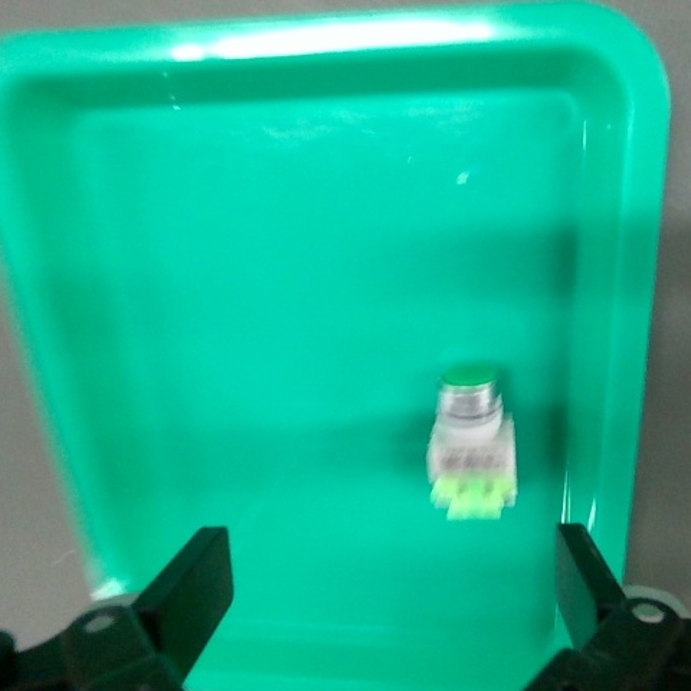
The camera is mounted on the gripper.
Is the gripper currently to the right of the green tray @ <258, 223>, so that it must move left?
Yes
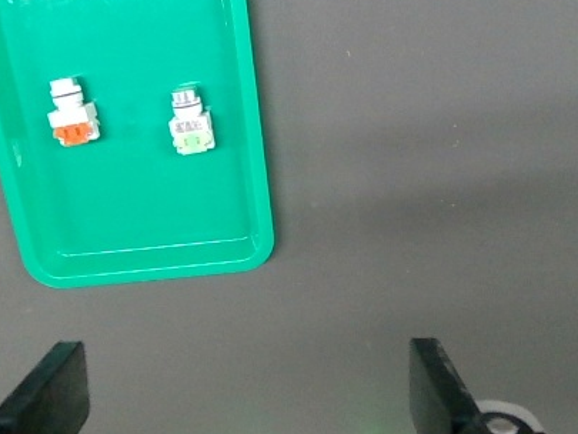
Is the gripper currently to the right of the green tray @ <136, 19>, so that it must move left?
Yes
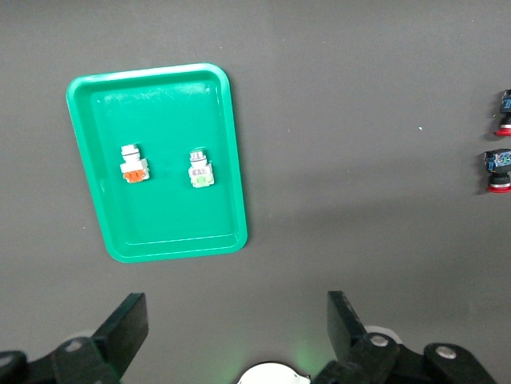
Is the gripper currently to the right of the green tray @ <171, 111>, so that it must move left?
Yes
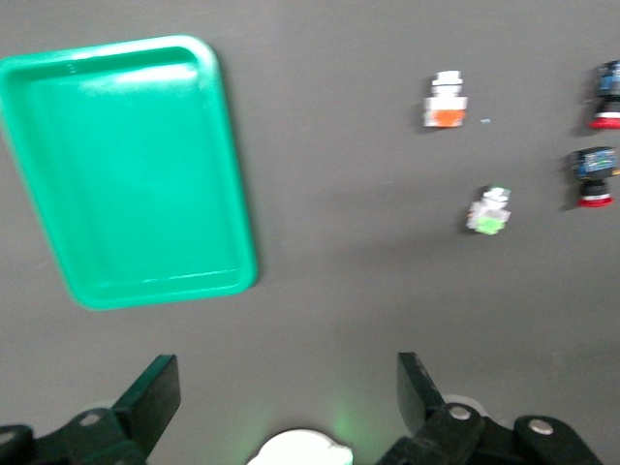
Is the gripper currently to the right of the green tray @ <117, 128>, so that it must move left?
Yes
